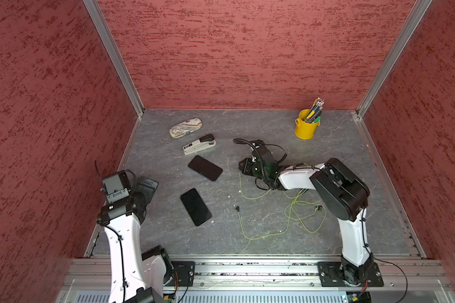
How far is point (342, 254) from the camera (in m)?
0.670
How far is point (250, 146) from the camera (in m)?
0.762
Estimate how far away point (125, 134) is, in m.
1.134
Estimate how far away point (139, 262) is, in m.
0.467
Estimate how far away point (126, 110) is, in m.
1.140
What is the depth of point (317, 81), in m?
1.119
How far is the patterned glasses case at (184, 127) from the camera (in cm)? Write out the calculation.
Real size: about 16.9 cm
Endpoints: (169, 135), (200, 119)
Size in the image = sqrt((200 - 169)^2 + (135 - 119)^2) = 35 px
Focal length: about 230 px
Distance = focal length * real size / size in the image = 230 * 16.9 / 35 = 111.1 cm
